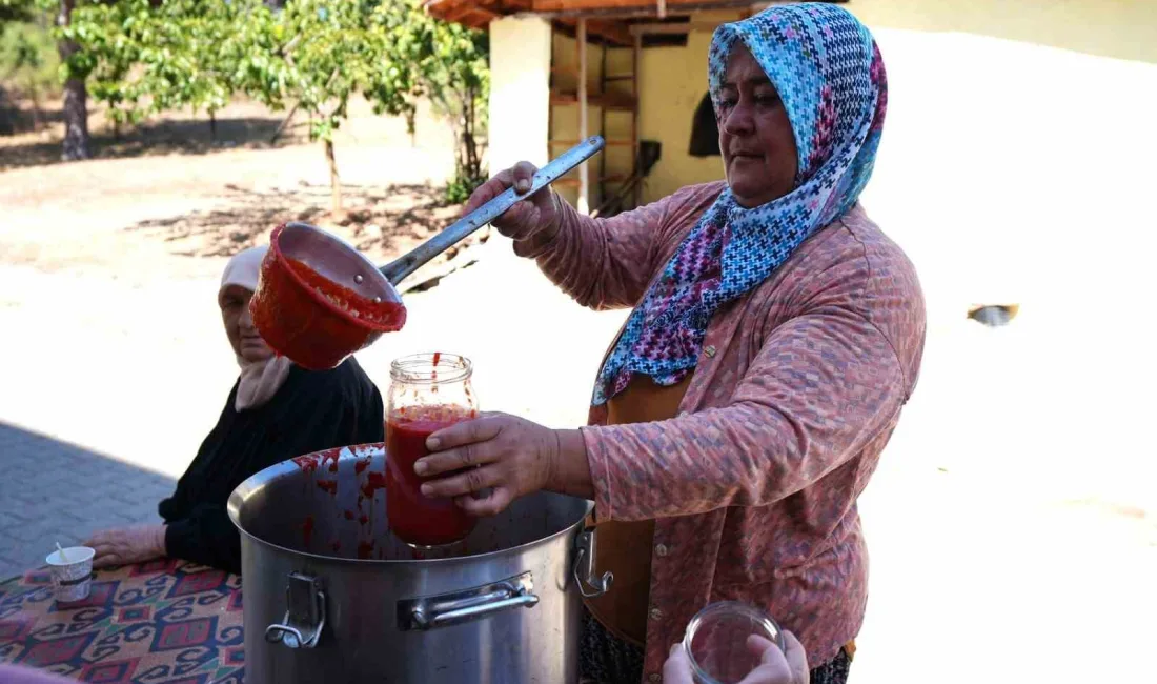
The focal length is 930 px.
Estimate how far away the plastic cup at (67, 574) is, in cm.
278.5
